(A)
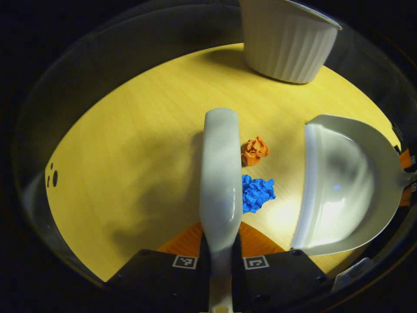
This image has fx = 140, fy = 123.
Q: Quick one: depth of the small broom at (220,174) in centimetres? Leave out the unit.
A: 11.4
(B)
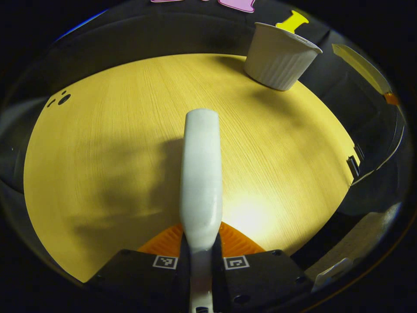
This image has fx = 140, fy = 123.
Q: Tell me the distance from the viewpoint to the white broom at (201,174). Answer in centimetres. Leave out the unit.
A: 10.7
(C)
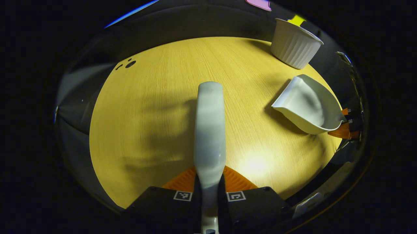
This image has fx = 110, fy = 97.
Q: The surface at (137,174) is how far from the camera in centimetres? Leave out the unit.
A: 14.4
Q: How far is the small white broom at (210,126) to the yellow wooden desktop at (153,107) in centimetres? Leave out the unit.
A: 16.1
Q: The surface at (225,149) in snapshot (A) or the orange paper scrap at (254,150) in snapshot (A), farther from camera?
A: orange paper scrap at (254,150) in snapshot (A)
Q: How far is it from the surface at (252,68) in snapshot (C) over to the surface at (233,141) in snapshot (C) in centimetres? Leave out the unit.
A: 24.1
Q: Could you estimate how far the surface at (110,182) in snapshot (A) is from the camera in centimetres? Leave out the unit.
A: 17.6
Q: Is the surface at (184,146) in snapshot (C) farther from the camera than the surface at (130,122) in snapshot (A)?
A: No
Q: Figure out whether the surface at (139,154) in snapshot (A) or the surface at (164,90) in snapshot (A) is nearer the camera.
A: surface at (139,154) in snapshot (A)
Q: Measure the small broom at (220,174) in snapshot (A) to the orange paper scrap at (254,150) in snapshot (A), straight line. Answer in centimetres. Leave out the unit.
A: 6.3
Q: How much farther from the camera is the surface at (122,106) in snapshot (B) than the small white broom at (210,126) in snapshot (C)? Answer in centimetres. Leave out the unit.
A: 12.3
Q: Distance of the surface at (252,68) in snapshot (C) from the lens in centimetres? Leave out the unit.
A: 25.4
